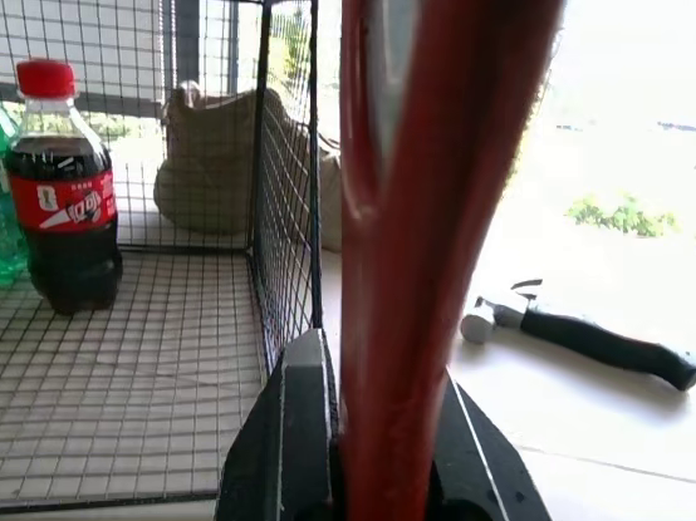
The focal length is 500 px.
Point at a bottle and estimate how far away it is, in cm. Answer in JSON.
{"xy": [57, 160], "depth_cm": 28.0}
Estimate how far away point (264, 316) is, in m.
0.36
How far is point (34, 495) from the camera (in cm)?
21.8
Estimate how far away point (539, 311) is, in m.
0.38
